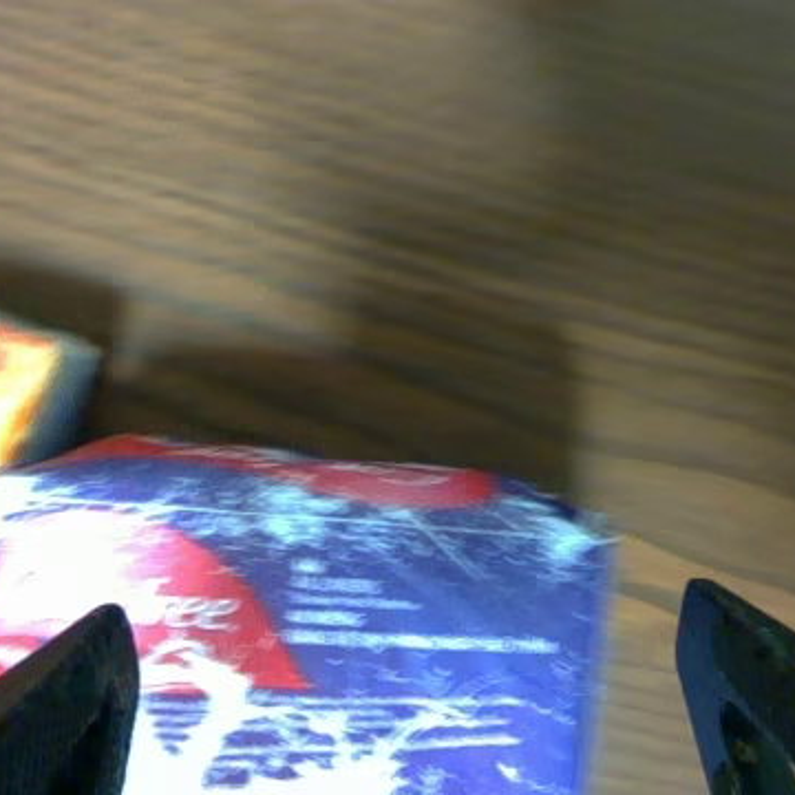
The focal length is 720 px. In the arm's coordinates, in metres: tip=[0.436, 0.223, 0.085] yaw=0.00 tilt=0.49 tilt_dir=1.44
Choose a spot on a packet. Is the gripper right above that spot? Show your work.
Packet: at (363, 599)
Where the gripper would land: (377, 606)
Error right in the image: about -0.002 m
Error up in the image: about 0.001 m
Image right, in the arm's axes = (cos(yaw), sin(yaw)) = (cos(0.00), sin(0.00)) = (1.000, 0.000)
Image up, in the arm's axes = (-sin(yaw), cos(yaw)) = (0.000, 1.000)
Move = error right * image right + error up * image up = -0.002 * (1.000, 0.000) + 0.001 * (0.000, 1.000) = (-0.002, 0.001) m
New position = tip + move = (0.436, 0.223) + (-0.002, 0.001) = (0.434, 0.224) m
Distance to move = sqrt((-0.002)^2 + 0.001^2) = 0.002 m
Lined up (within 0.02 m)? 0.002 < 0.02, so yes
